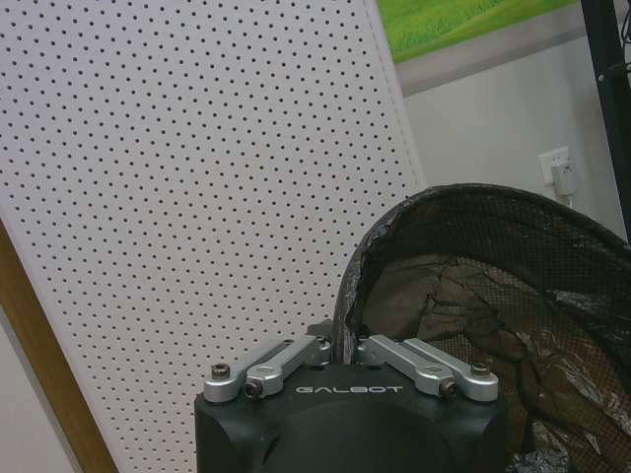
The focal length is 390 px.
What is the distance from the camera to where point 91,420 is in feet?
1.993

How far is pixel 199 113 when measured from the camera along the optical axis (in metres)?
0.478

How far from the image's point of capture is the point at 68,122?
0.468 m

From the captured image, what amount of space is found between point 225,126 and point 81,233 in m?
0.226

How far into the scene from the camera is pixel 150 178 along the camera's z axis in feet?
1.589

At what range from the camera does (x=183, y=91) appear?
47.2 cm

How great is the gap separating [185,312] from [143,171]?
18.8cm

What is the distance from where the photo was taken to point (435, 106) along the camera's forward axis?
3.266ft

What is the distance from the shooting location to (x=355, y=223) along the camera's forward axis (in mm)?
511

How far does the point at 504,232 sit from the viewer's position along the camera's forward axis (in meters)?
0.262

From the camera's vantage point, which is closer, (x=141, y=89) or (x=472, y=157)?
(x=141, y=89)

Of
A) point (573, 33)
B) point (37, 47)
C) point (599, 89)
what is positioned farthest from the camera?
point (573, 33)

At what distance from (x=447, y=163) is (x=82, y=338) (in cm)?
89.6

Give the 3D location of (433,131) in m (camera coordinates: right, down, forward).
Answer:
(0.303, -0.291, 1.006)

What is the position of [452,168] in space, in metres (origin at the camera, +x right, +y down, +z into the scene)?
(0.358, -0.199, 1.024)

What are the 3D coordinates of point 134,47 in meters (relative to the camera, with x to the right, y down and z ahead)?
(-0.218, -0.235, 0.461)

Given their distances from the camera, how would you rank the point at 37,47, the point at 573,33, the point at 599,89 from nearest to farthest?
the point at 37,47 → the point at 599,89 → the point at 573,33

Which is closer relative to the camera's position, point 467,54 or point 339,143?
point 339,143

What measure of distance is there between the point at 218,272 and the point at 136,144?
18.9 centimetres

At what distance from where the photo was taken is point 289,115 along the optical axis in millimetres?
486

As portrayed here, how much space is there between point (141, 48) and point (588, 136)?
3.582 feet

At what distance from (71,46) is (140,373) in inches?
16.50
